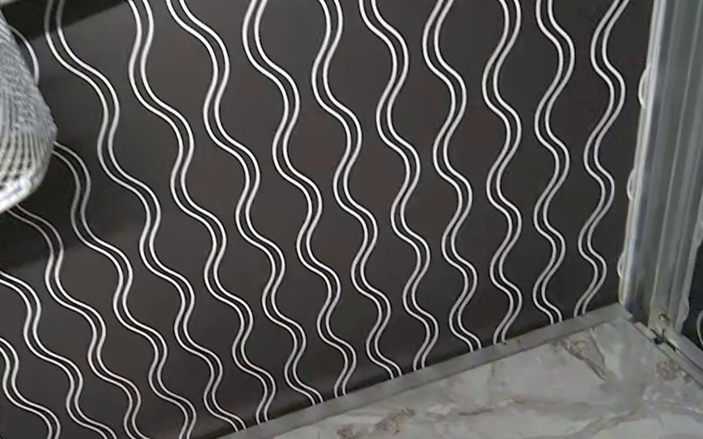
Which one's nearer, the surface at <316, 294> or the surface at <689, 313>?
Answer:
Of the two, the surface at <316, 294> and the surface at <689, 313>, the one nearest the camera is the surface at <316, 294>.
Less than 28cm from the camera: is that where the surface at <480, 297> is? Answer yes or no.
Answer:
no
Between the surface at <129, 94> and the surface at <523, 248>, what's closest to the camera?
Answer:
The nearer to the camera, of the surface at <129, 94> and the surface at <523, 248>, is the surface at <129, 94>.
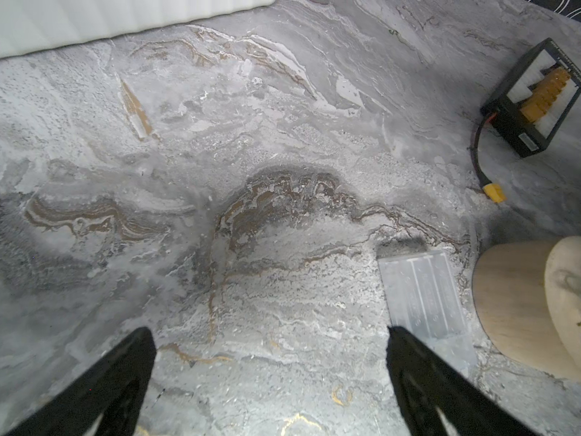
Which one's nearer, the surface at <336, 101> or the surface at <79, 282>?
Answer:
Of the two, the surface at <336, 101> and the surface at <79, 282>, the one nearest the camera is the surface at <79, 282>.
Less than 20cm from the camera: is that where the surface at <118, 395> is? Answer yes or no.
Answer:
yes
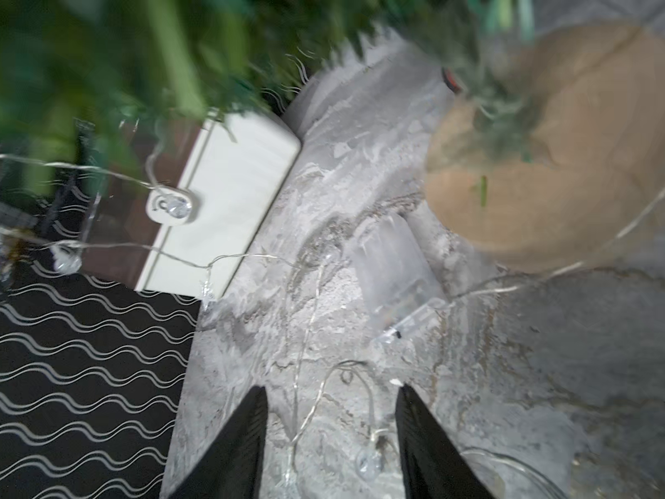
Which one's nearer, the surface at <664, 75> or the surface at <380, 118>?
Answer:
Of the two, the surface at <664, 75> and the surface at <380, 118>, the one nearest the camera is the surface at <664, 75>.
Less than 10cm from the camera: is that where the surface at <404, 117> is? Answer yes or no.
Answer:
no
